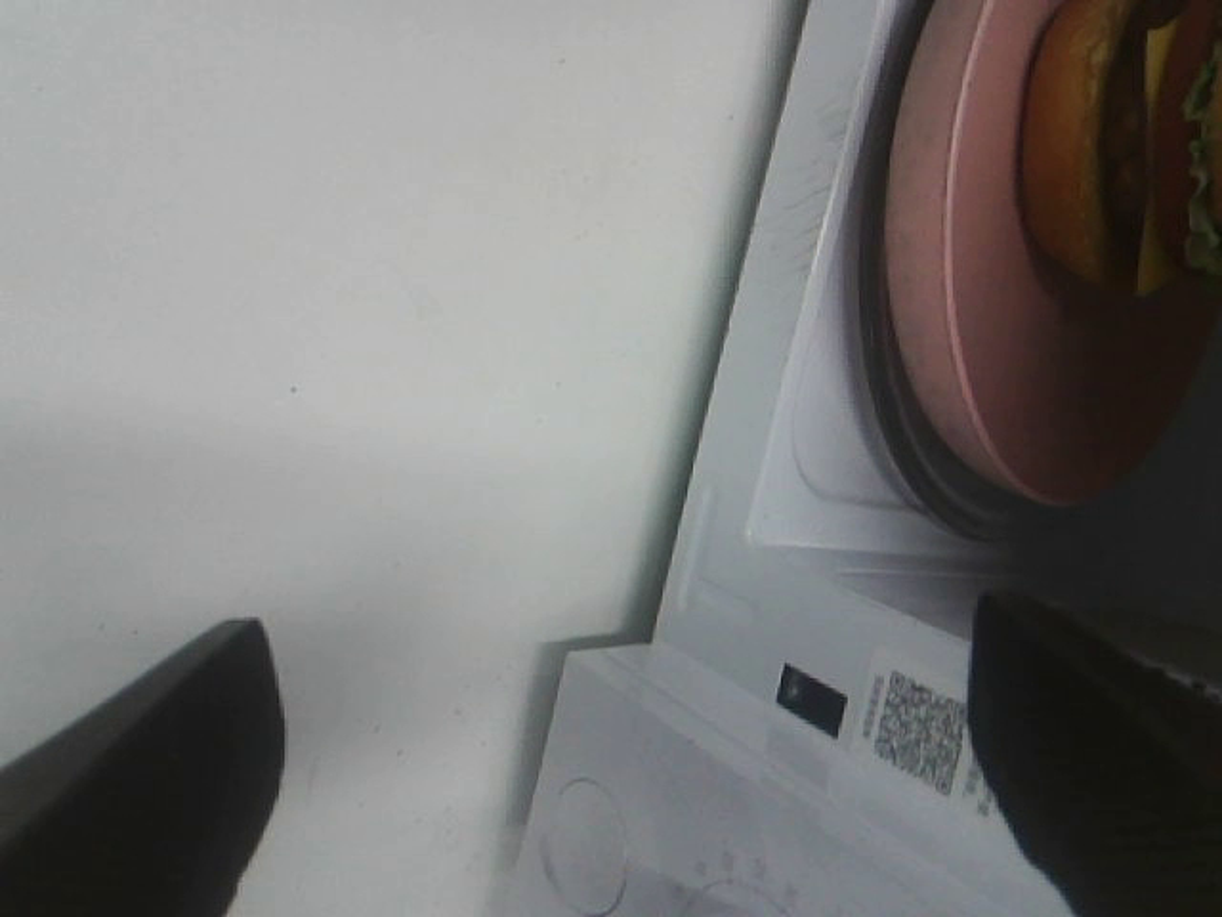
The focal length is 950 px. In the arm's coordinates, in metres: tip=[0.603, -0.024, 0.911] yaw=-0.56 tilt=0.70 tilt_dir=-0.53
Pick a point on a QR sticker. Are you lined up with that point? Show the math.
QR sticker: at (917, 726)
Spot straight below the gripper: (194, 391)
Error right in the picture ~ 0.104 m
Error up in the picture ~ -0.066 m
Picture right, in the arm's axes = (cos(yaw), sin(yaw)) = (cos(-0.56), sin(-0.56)) = (0.847, -0.531)
Picture up, in the arm's axes = (-sin(yaw), cos(yaw)) = (0.531, 0.847)
Move = error right * picture right + error up * picture up = 0.104 * (0.847, -0.531) + (-0.066) * (0.531, 0.847) = (0.053, -0.111) m
New position = tip + move = (0.603, -0.024) + (0.053, -0.111) = (0.656, -0.135) m
Length of the move = sqrt(0.053**2 + (-0.111)**2) = 0.123 m
Lined up (within 0.02 m)? 0.123 >= 0.02, so no
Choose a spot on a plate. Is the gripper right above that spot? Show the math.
Plate: at (993, 363)
Spot straight below the gripper: (194, 391)
Error right in the picture ~ 0.226 m
Error up in the picture ~ -0.016 m (measured parallel to the ground, though from here the point appears above the landing spot)
Picture right, in the arm's axes = (cos(yaw), sin(yaw)) = (cos(-0.56), sin(-0.56)) = (0.847, -0.531)
Picture up, in the arm's axes = (-sin(yaw), cos(yaw)) = (0.531, 0.847)
Move = error right * picture right + error up * picture up = 0.226 * (0.847, -0.531) + (-0.016) * (0.531, 0.847) = (0.183, -0.134) m
New position = tip + move = (0.603, -0.024) + (0.183, -0.134) = (0.786, -0.158) m
Length of the move = sqrt(0.183**2 + (-0.134)**2) = 0.227 m
Lined up (within 0.02 m)? 0.227 >= 0.02, so no
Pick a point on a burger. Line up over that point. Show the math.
Burger: at (1117, 144)
Spot straight below the gripper: (194, 391)
Error right in the picture ~ 0.244 m
Error up in the picture ~ 0.054 m
Picture right, in the arm's axes = (cos(yaw), sin(yaw)) = (cos(-0.56), sin(-0.56)) = (0.847, -0.531)
Picture up, in the arm's axes = (-sin(yaw), cos(yaw)) = (0.531, 0.847)
Move = error right * picture right + error up * picture up = 0.244 * (0.847, -0.531) + 0.054 * (0.531, 0.847) = (0.235, -0.084) m
New position = tip + move = (0.603, -0.024) + (0.235, -0.084) = (0.838, -0.108) m
Length of the move = sqrt(0.235**2 + (-0.084)**2) = 0.250 m
Lined up before moving (within 0.02 m)? 0.250 >= 0.02, so no
